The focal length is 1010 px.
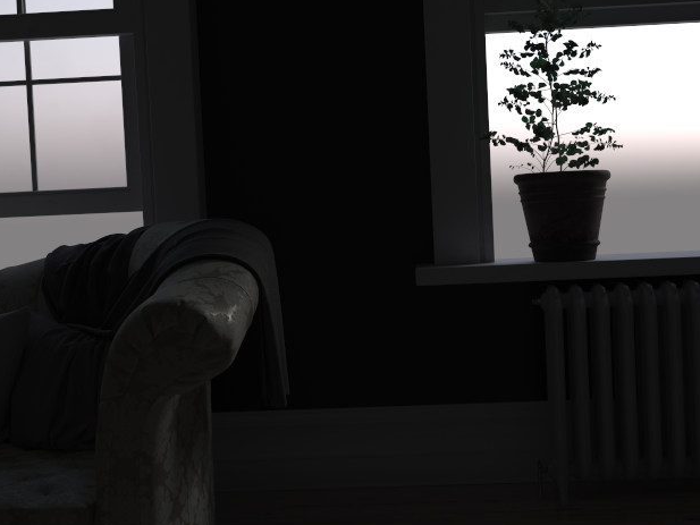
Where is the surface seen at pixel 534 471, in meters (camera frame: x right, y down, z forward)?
(0.76, 0.85, 4.10)

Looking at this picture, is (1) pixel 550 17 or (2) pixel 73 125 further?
(2) pixel 73 125

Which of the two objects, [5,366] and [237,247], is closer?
[237,247]

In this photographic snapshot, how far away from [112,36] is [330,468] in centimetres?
199

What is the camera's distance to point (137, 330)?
2516mm

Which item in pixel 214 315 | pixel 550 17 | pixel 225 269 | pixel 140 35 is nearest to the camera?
pixel 214 315

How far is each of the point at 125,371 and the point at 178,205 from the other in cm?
160

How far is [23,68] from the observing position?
4.19 m

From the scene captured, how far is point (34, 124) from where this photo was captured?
4.20 metres

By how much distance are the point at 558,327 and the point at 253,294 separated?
4.66ft

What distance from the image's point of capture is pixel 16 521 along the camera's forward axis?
2.58 m

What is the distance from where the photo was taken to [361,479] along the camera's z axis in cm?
416

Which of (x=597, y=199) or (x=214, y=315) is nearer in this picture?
(x=214, y=315)

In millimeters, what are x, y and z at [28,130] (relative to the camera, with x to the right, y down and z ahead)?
(-1329, -545, 4195)

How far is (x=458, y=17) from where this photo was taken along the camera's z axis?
3935 mm

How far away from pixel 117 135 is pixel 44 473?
5.73ft

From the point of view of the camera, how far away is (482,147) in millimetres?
3986

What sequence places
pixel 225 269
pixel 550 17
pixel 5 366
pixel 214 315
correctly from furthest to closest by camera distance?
pixel 550 17 > pixel 5 366 > pixel 225 269 > pixel 214 315

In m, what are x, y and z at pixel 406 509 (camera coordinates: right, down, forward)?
(0.22, 0.94, 3.82)

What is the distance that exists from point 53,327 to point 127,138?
1.09 meters

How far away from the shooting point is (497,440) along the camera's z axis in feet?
13.5

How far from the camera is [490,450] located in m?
4.12

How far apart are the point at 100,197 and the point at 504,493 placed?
2.03 m
